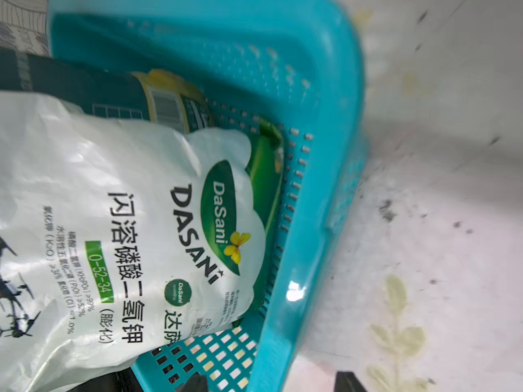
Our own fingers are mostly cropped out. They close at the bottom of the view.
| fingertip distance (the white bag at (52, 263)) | 5.7 inches. |
